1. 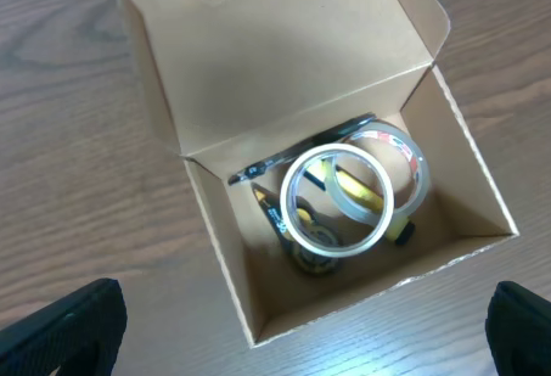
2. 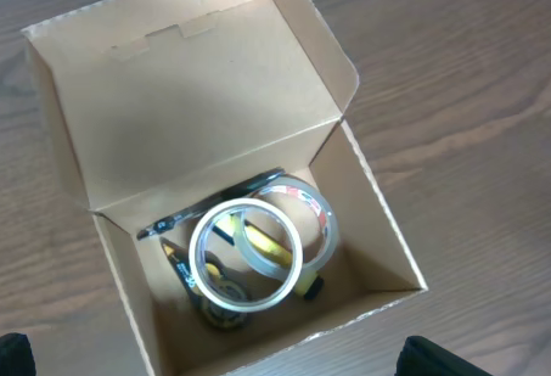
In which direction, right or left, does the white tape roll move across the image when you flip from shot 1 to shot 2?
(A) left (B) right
A
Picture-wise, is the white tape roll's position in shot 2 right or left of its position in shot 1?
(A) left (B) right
A
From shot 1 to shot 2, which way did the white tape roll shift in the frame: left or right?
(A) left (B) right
A
